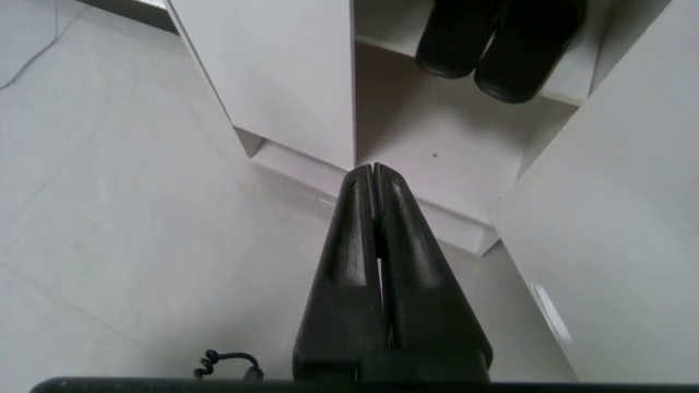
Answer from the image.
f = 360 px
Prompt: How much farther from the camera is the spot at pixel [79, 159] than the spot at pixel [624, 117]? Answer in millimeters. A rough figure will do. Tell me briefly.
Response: 603 mm more distance.

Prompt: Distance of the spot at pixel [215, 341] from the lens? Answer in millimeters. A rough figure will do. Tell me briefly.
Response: About 731 mm.

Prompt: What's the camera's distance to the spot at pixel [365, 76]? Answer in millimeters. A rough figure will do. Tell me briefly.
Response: Somewhere near 771 mm.

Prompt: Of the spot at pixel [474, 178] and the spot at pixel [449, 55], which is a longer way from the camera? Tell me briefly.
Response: The spot at pixel [474, 178], I'd say.

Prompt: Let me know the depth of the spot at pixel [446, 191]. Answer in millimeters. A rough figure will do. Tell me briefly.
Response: Around 660 mm.

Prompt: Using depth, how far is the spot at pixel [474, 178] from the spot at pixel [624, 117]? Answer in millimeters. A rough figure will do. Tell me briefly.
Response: About 341 mm.

